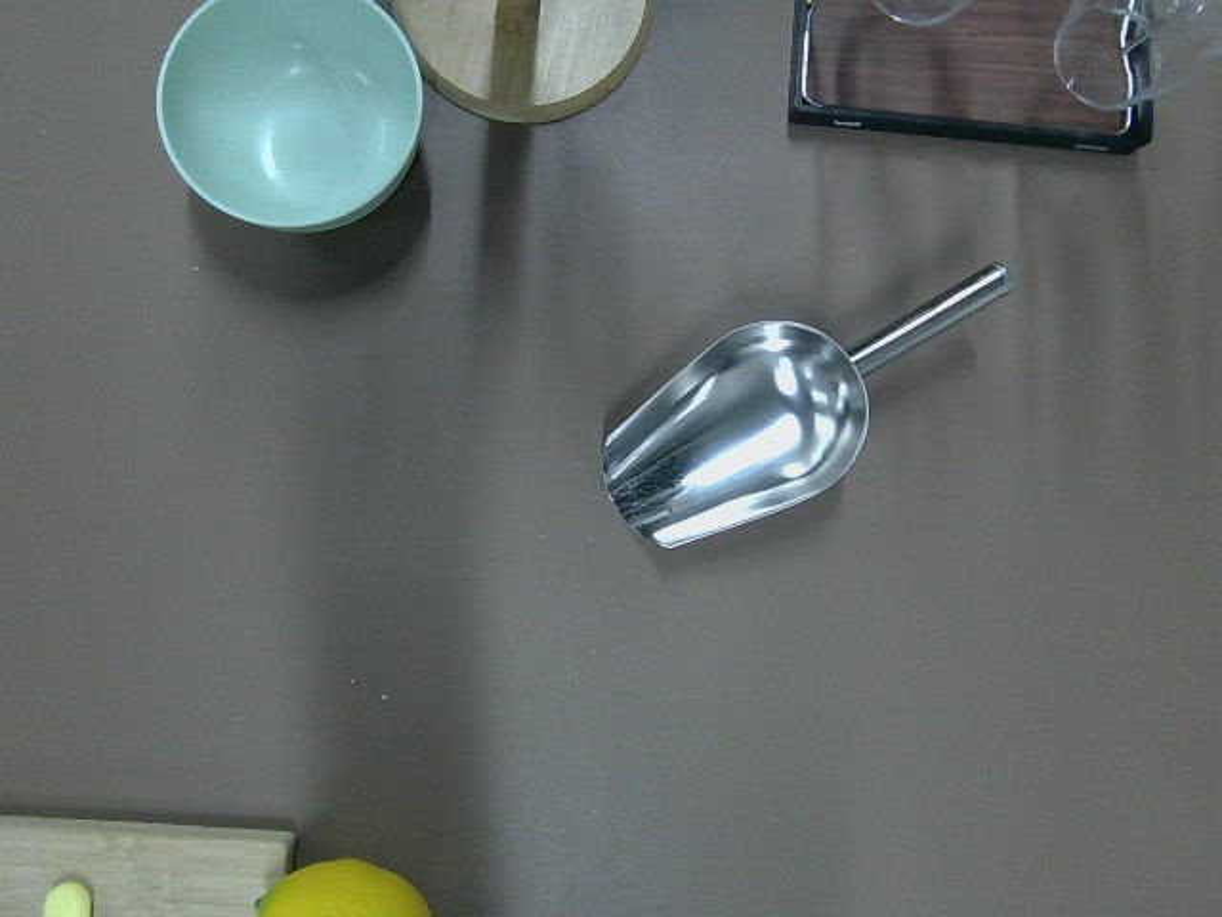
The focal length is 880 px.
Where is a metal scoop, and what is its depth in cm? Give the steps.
Pixel: (760, 421)
Endpoints: (782, 322), (847, 471)
Span in pixels = √((847 - 782)² + (471 - 322)²) = 163 px
True span ≈ 8.5 cm
Distance = focal length · true span / span in pixels = 880 · 8.5 / 163 = 45.9 cm
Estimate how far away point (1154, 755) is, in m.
0.497
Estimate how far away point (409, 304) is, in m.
0.499
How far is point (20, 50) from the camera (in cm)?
50.1
